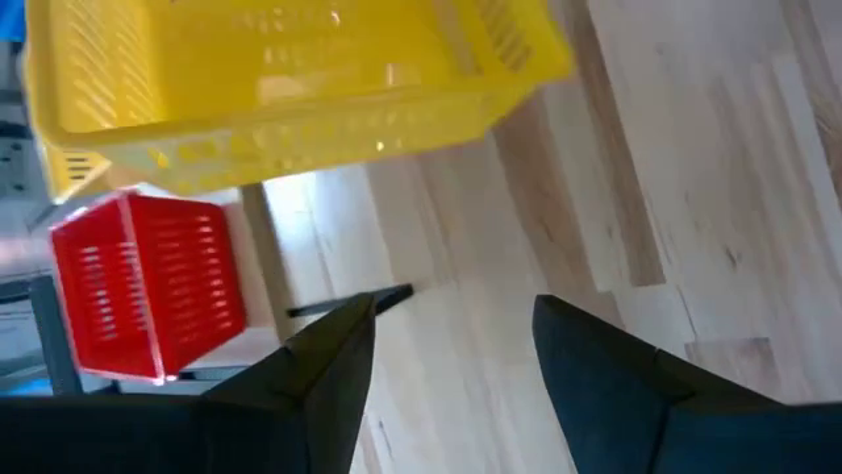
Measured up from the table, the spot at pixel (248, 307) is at 14.9 centimetres.
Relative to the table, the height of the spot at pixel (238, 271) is 14.9 centimetres.
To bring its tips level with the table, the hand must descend 21.8 centimetres.
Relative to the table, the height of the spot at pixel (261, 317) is 14.9 centimetres.
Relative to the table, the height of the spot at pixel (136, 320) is 17.1 centimetres.
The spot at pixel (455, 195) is 0.0 centimetres above the table.
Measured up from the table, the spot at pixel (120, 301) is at 17.8 centimetres.
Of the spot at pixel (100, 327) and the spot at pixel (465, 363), the spot at pixel (100, 327) is higher.
